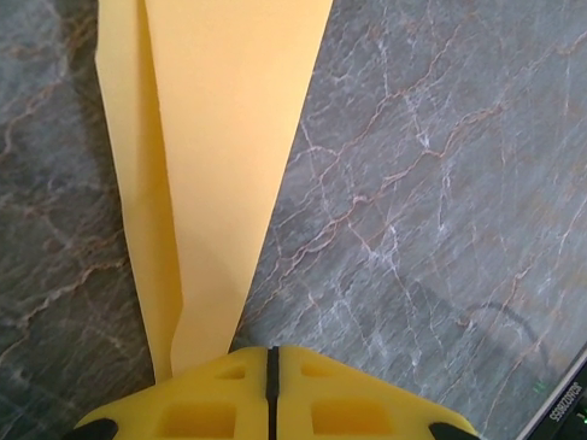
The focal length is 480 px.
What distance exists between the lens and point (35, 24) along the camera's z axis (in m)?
0.050

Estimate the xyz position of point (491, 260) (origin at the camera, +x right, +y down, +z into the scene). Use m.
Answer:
(0.069, 0.014, 0.171)

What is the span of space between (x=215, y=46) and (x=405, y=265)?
8.4 centimetres

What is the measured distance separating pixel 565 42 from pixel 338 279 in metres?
0.114

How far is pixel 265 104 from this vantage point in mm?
76

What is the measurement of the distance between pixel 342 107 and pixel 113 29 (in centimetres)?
4.7

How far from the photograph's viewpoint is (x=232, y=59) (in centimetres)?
6.9

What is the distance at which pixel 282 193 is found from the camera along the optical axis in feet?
0.287

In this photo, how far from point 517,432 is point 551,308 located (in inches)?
3.72

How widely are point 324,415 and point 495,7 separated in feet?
0.339

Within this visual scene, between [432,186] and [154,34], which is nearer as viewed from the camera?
[154,34]

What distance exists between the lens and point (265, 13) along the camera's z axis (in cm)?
7.0

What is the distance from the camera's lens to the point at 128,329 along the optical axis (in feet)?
0.243

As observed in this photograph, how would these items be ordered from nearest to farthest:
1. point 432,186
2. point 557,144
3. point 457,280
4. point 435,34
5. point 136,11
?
point 136,11
point 435,34
point 432,186
point 457,280
point 557,144

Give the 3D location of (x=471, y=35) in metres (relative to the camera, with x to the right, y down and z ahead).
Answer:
(0.043, -0.044, 0.114)

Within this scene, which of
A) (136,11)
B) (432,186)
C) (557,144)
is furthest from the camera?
(557,144)

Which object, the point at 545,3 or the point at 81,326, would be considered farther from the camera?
the point at 545,3

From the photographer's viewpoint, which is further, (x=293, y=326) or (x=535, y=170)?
(x=535, y=170)

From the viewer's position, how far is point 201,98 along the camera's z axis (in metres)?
0.067

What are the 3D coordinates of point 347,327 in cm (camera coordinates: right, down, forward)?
(1.3, 2.6, 12.0)

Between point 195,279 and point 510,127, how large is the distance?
11.3 cm

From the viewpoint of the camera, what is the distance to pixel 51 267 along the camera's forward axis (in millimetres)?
62

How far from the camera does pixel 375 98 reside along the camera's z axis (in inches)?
3.81
